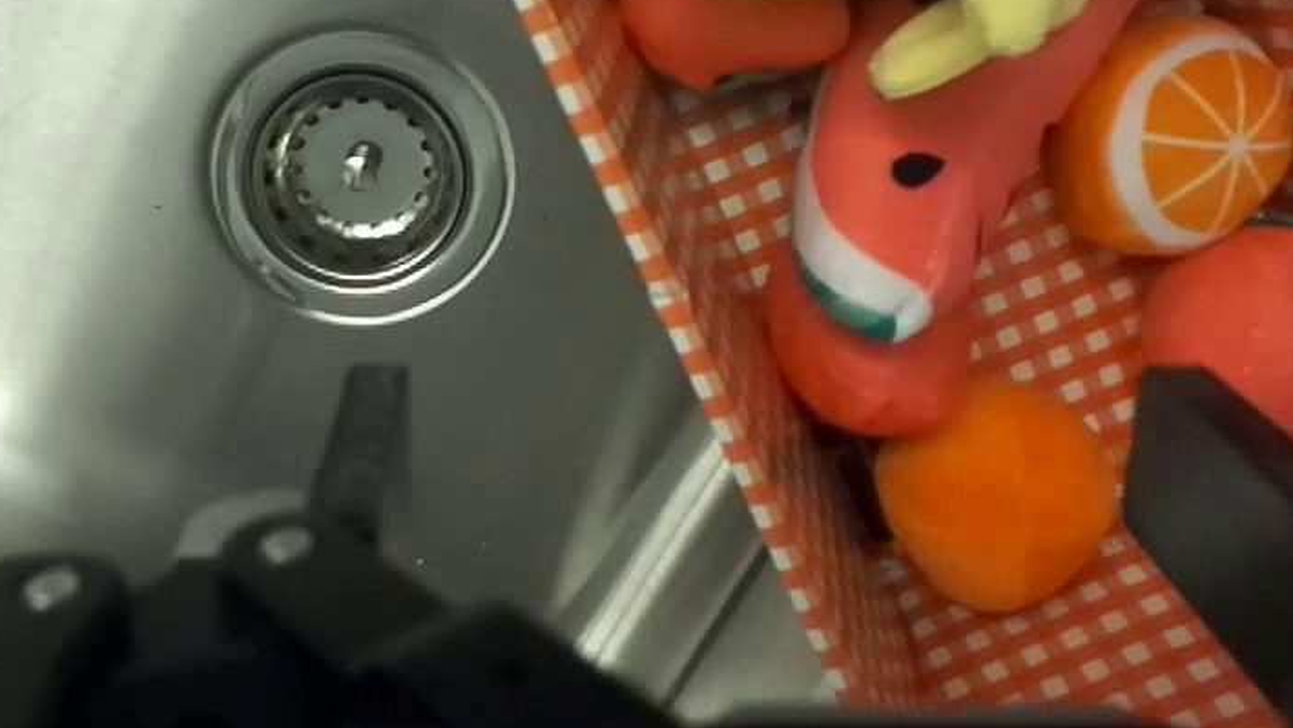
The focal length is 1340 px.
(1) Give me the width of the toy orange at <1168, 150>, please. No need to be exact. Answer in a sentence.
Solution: From the image, the width of the toy orange at <1168, 150> is estimated at 50 mm.
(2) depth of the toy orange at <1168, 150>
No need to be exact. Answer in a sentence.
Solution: The depth at the toy orange at <1168, 150> is 300 mm.
